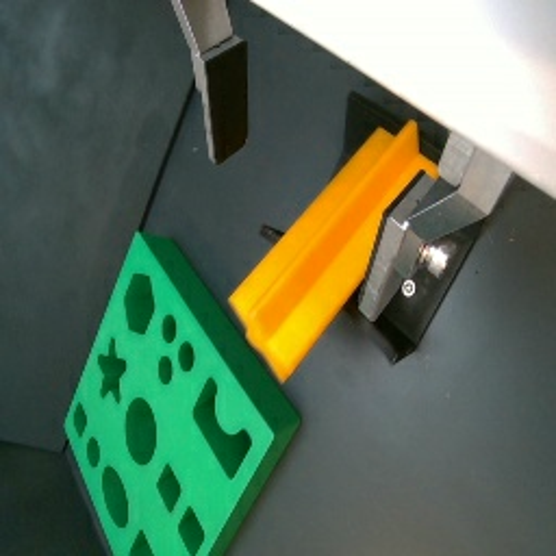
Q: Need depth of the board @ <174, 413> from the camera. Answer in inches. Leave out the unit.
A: 13.1
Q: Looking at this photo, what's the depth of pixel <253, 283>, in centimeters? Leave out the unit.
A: 21.2
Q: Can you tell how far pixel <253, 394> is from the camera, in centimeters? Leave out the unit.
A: 29.6
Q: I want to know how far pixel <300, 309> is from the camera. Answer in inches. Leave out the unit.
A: 7.9
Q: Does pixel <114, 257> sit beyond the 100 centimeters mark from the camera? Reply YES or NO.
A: NO
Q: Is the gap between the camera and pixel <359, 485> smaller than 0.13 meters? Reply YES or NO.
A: NO
